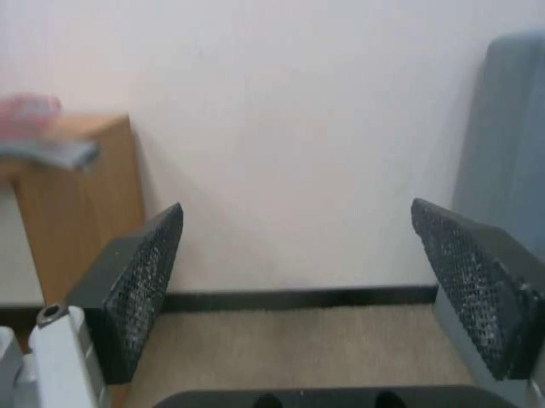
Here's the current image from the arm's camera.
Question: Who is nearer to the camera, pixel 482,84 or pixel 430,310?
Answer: pixel 482,84

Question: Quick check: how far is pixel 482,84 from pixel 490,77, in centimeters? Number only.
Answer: 2.4

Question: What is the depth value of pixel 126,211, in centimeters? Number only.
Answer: 64.1

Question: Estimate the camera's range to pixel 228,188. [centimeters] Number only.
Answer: 74.1

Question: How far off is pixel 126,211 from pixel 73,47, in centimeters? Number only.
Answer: 30.4

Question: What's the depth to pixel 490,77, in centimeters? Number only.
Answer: 63.2

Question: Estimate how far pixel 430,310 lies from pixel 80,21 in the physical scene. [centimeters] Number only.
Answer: 114.1

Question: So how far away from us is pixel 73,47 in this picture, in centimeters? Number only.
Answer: 62.3

